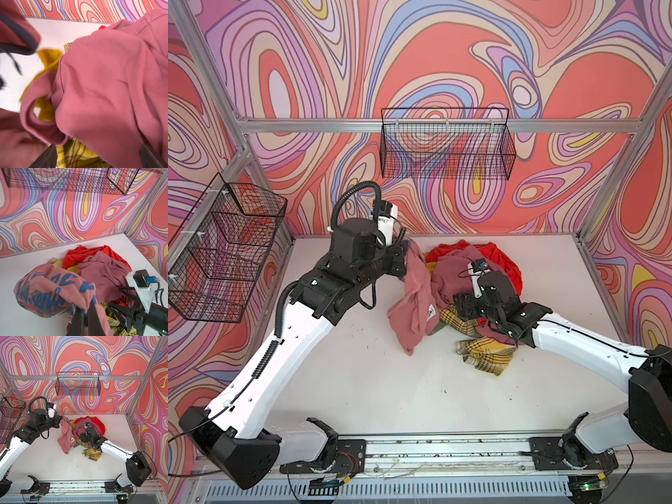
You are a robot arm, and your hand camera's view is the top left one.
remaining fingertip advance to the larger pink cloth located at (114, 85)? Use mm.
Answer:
52 mm forward.
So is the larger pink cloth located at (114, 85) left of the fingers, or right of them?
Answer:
Right!
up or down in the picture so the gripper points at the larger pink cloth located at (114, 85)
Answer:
It's up.
